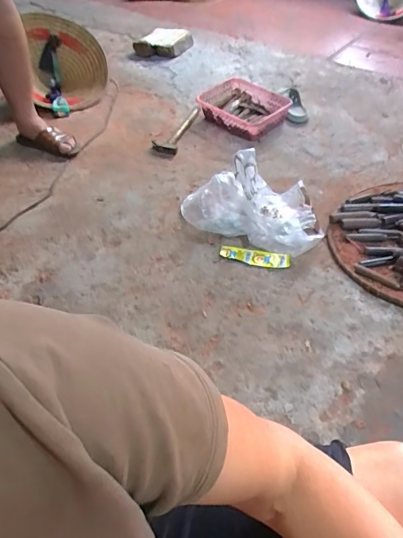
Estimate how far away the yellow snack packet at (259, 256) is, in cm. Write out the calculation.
Edge pixels: (219, 252), (290, 263)
Physical size across the line of sight ~ 18.5 cm
Size in the image = sqrt((290 - 219)**2 + (263 - 252)**2) = 72 px
Focal length ~ 400 px
Distance = focal length * physical size / size in the image = 400 * 18.5 / 72 = 102.8 cm
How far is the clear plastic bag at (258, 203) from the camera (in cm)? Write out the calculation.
Edge pixels: (211, 178), (314, 247)
Physical size across the line of sight ~ 32.4 cm
Size in the image = sqrt((314 - 211)**2 + (247 - 178)**2) = 124 px
Distance = focal length * physical size / size in the image = 400 * 32.4 / 124 = 104.5 cm
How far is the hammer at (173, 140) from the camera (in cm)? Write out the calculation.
Edge pixels: (153, 150), (202, 112)
Physical size across the line of sight ~ 22.0 cm
Size in the image = sqrt((202 - 153)**2 + (150 - 112)**2) = 62 px
Distance = focal length * physical size / size in the image = 400 * 22.0 / 62 = 141.9 cm
